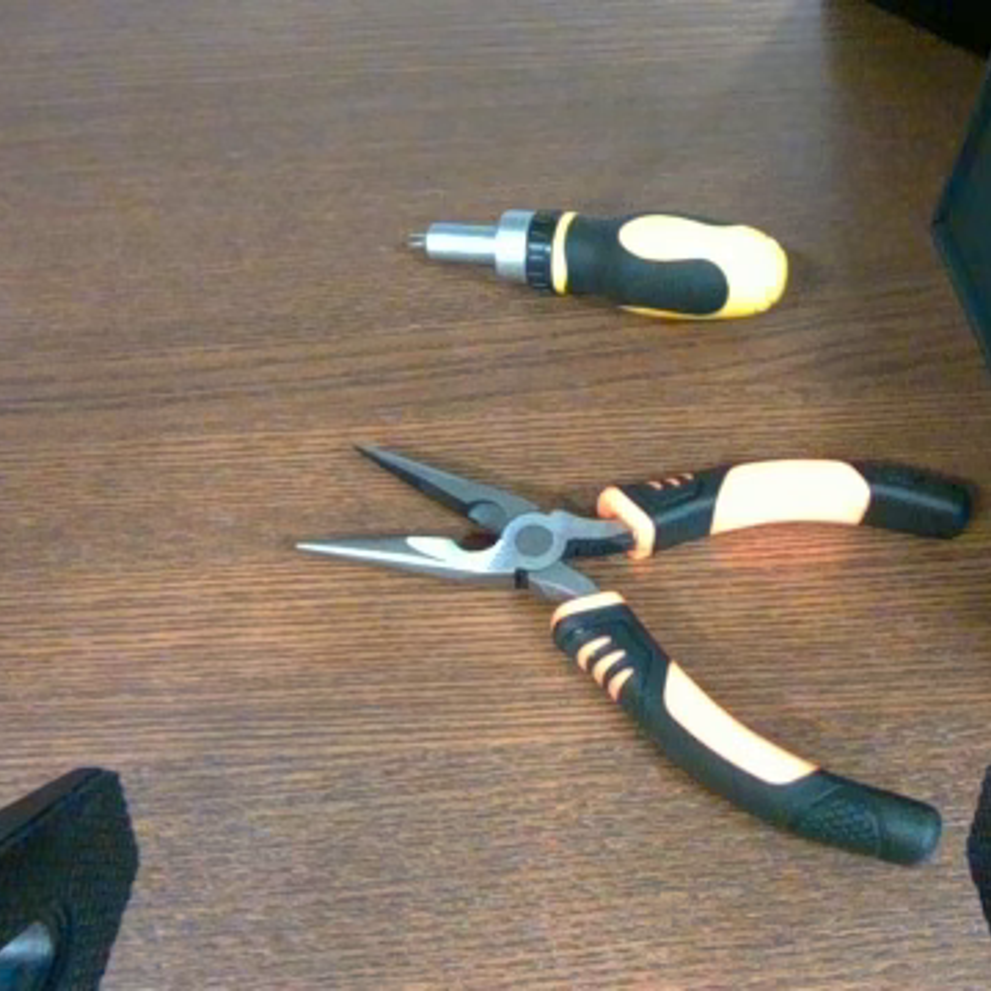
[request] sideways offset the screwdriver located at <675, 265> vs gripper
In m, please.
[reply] Should be 0.033 m right.
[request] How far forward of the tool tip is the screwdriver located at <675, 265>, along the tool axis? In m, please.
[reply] Looks like 0.184 m.
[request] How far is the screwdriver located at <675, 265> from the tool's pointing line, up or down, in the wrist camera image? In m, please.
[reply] Looks like 0.020 m up.
